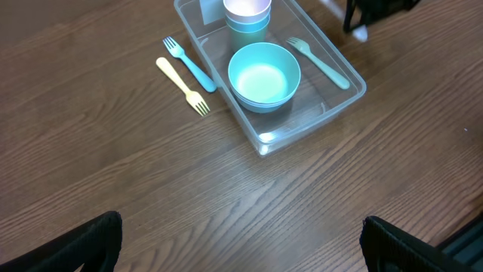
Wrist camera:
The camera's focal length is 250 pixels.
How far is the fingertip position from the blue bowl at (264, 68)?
39.8 cm
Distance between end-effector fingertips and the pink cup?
36.6 cm
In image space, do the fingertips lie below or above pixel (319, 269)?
above
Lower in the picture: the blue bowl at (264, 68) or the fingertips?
the fingertips
